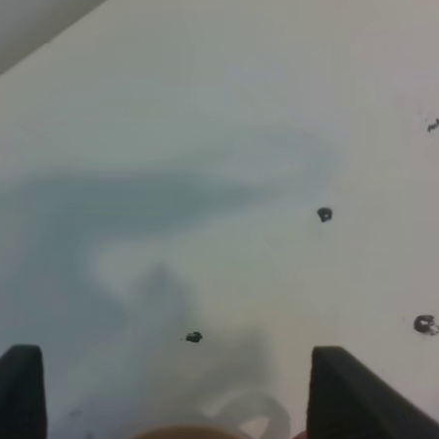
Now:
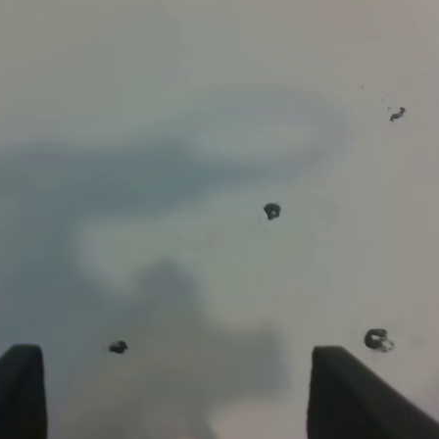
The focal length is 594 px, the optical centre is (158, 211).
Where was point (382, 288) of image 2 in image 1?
[428, 279]
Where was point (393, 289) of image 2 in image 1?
[438, 280]
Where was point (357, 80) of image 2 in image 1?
[396, 96]
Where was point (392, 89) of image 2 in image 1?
[428, 103]
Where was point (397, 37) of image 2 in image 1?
[430, 56]
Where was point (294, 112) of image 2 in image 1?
[340, 126]
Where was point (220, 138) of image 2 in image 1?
[274, 151]
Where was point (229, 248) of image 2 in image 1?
[288, 248]
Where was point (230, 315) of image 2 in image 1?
[292, 306]
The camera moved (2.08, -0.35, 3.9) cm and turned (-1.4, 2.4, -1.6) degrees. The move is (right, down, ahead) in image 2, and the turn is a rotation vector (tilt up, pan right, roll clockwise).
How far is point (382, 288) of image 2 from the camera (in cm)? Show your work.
In image 1: (428, 279)
Lens distortion: small
Without the rotation = (428, 279) rotated by (1.4, -2.4, 1.6) degrees = (396, 270)
Shift in y = 270 - 288 = -18 px
Pixels from centre = 270 - 211 = 59 px
Depth = (focal length × move down - pixels from centre × move ahead) / shift = (594 × (-0.35) - 59 × 3.9) / (-18) = (-207.9 - 230.1) / (-18) = -438 / (-18) = 24.3 cm
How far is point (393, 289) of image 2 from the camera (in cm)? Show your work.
In image 1: (438, 280)
Lens distortion: small
Without the rotation = (438, 280) rotated by (1.4, -2.4, 1.6) degrees = (406, 271)
Shift in y = 271 - 289 = -18 px
Pixels from centre = 271 - 211 = 60 px
Depth = (focal length × move down - pixels from centre × move ahead) / shift = (594 × (-0.35) - 60 × 3.9) / (-18) = (-207.9 - 234) / (-18) = -441.9 / (-18) = 24.5 cm
